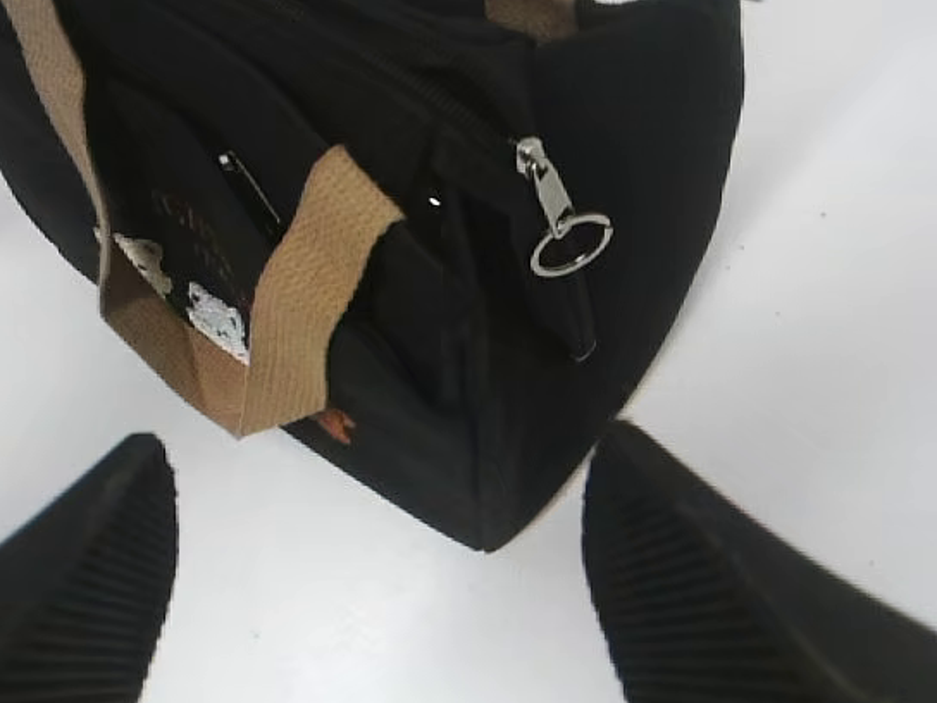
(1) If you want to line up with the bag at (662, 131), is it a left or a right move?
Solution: right
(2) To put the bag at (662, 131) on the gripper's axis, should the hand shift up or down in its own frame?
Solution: up
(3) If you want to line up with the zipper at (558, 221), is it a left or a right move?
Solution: right
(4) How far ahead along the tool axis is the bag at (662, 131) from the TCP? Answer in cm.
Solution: approx. 12.1 cm
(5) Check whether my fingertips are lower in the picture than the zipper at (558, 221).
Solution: yes
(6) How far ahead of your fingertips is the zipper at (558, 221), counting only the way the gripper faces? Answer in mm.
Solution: approx. 119 mm
